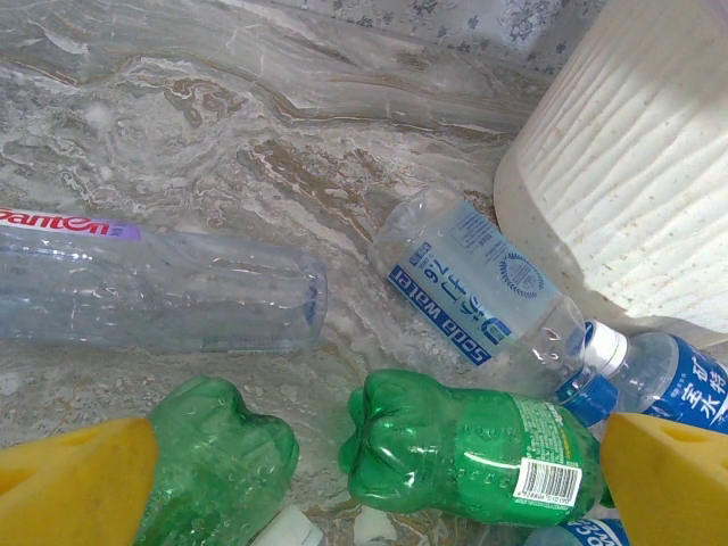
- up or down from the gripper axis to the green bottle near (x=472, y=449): Down.
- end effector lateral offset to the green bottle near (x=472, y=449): Right by 4.2 centimetres.
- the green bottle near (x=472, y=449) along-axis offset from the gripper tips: 6.9 centimetres.
